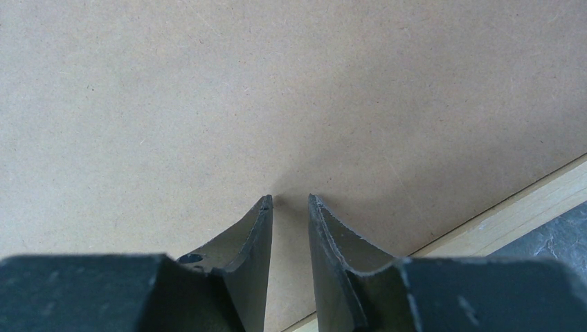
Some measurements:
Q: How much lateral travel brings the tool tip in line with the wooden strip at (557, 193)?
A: 11.8 centimeters right.
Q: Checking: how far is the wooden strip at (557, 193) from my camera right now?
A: 13.0 centimeters.
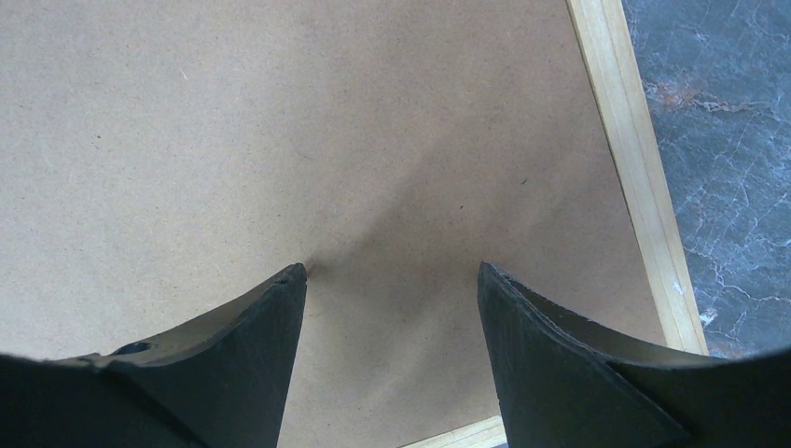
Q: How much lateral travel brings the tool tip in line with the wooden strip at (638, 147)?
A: 9.5 centimeters right.
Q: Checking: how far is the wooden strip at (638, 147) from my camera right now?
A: 15.3 centimeters.
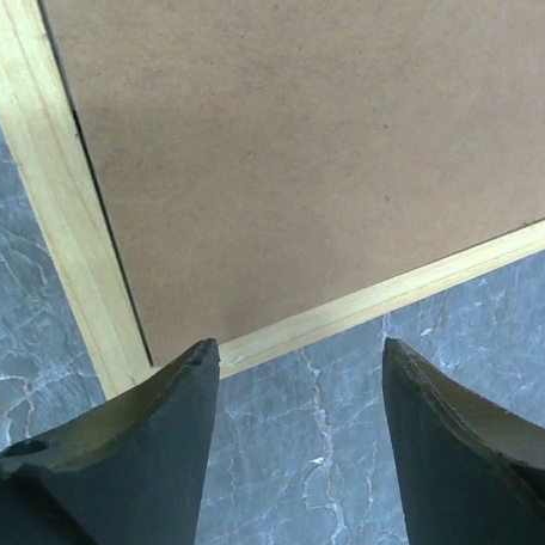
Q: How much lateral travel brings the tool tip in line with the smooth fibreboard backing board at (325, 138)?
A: 0.8 centimeters right.
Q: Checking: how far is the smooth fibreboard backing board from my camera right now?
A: 16.2 centimeters.
